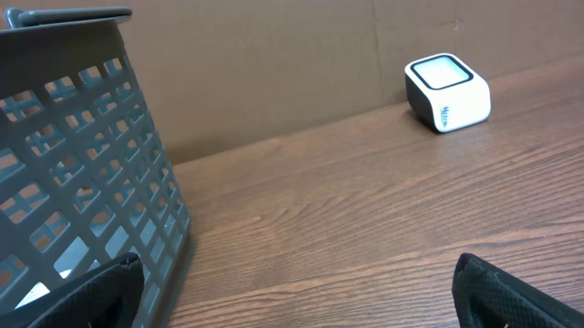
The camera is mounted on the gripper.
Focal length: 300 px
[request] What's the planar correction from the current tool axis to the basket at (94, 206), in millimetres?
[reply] left: 145mm; down: 50mm
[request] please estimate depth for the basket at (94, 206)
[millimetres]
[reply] around 216mm
